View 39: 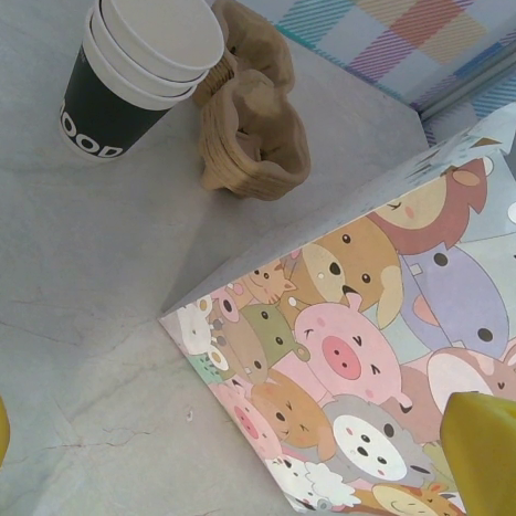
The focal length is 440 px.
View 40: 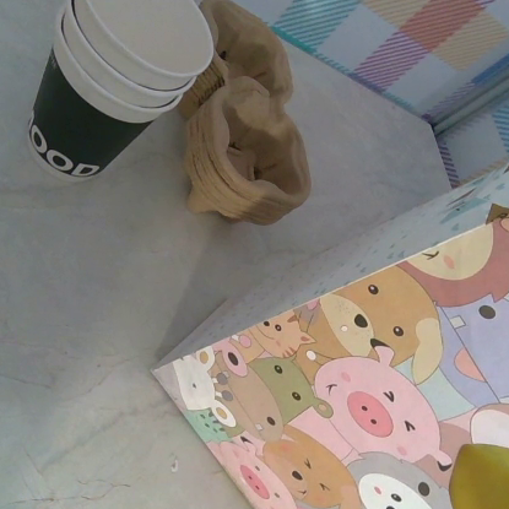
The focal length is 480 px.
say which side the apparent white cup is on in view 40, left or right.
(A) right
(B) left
B
